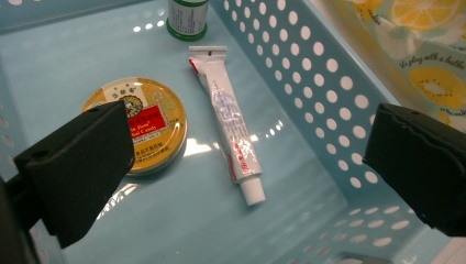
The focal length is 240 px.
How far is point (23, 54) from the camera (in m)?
0.196
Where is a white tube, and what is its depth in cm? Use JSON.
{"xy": [225, 118], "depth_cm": 18.2}
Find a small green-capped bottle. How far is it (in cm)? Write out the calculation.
Position in the image: (187, 17)
Edges: (167, 18), (206, 21)
Apparent size = sqrt((206 - 167)^2 + (21 - 18)^2) = 39 px
True size ≈ 3.4 cm
Depth = focal length * true size / apparent size = 240 * 3.4 / 39 = 20.9 cm
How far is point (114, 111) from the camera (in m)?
0.072
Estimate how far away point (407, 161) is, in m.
0.071
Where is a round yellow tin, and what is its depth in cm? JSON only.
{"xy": [145, 118], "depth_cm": 16.6}
